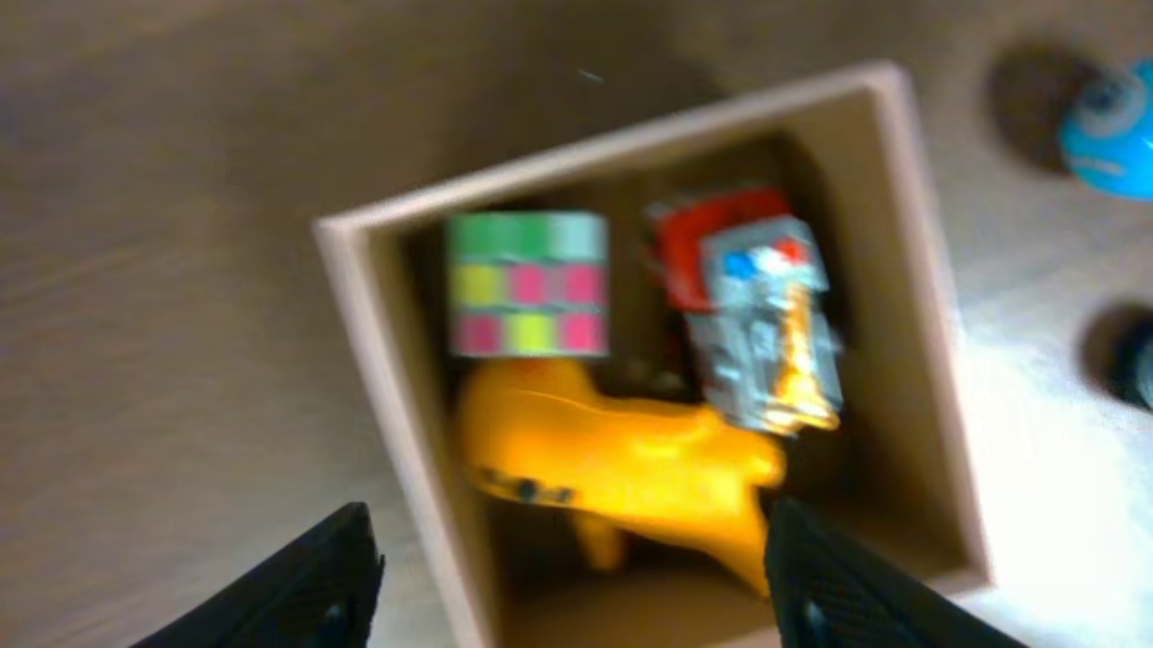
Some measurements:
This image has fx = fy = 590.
[INFO] the multicoloured cube puzzle measured width: 5.9 cm.
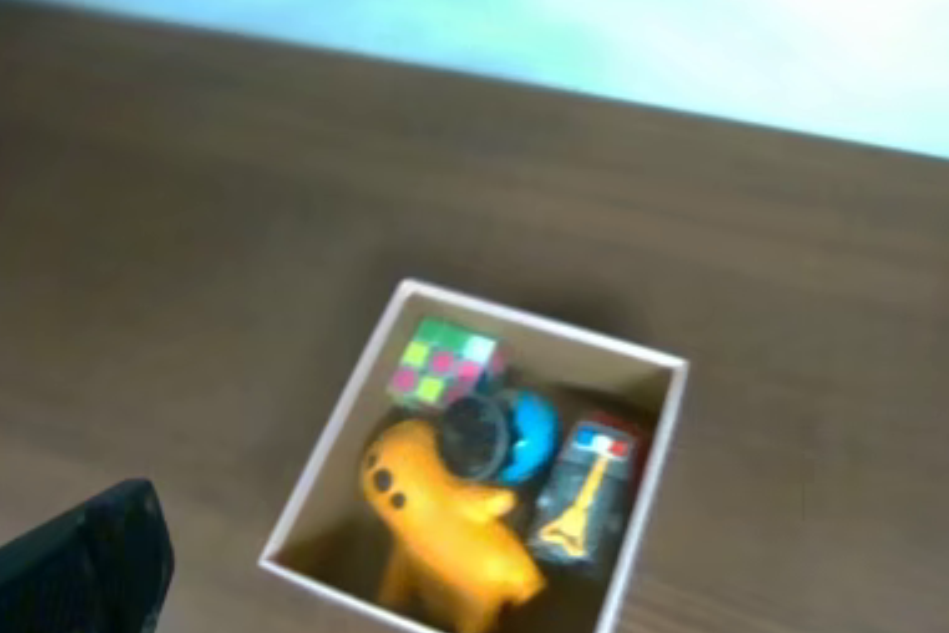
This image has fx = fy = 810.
[INFO] the pastel puzzle cube measured width: 6.5 cm.
